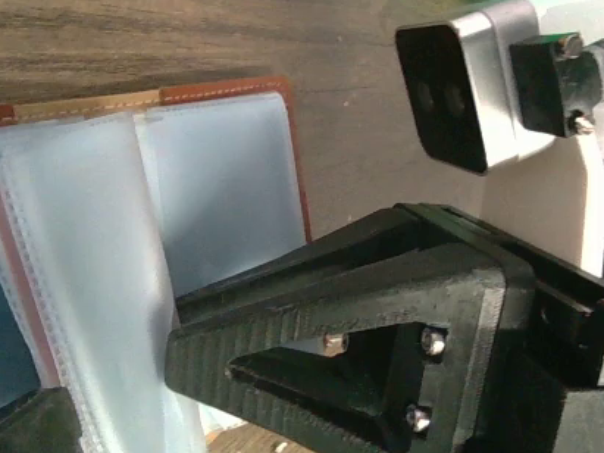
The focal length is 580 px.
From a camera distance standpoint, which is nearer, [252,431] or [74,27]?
[74,27]

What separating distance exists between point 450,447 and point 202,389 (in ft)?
0.20

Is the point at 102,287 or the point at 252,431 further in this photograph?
the point at 252,431

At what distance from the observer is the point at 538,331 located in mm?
140

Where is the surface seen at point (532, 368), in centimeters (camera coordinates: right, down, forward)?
(5.5, 3.4, 13.4)

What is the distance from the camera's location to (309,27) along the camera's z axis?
22.4 centimetres

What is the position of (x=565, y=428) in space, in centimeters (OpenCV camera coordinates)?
(5.9, 4.5, 12.5)

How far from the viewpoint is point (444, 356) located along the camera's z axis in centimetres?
13.7

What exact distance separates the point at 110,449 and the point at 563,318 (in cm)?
10.4

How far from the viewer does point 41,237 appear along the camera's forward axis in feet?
0.34

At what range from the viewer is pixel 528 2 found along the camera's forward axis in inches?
5.40

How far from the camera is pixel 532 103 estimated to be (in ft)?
0.44

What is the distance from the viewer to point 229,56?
18.6cm

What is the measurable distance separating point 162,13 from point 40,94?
0.05 metres

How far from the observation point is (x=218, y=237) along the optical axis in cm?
17.1

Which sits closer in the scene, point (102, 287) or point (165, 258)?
point (102, 287)

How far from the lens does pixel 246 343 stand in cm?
13.7

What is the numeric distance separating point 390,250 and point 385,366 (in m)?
0.03

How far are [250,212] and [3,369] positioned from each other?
0.273 feet

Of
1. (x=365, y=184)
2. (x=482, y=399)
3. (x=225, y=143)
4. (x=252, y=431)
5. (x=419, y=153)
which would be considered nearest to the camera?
(x=482, y=399)

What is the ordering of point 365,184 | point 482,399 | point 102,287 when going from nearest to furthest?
point 102,287 < point 482,399 < point 365,184

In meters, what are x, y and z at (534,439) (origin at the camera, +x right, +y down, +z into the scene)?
(0.055, 0.050, 0.133)
